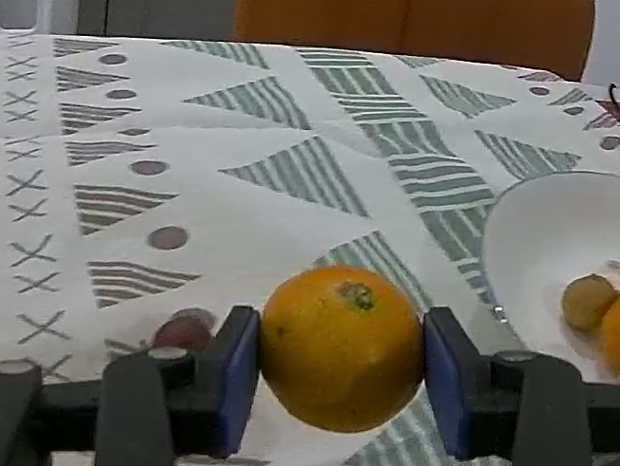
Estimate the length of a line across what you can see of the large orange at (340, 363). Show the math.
True span ≈ 3.4 cm
Opposite edges: (340, 266), (340, 431)
Apparent span = 431 − 266 = 165 px
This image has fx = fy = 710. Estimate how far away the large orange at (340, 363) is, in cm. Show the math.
Depth = focal length × true span / apparent span = 710 × 3.4 / 165 = 14.6 cm
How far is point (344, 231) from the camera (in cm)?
35.0
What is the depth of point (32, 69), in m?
0.418
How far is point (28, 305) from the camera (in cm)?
25.6
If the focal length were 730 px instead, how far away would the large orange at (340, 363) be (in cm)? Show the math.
Depth = focal length × true span / apparent span = 730 × 3.4 / 165 = 15.0 cm
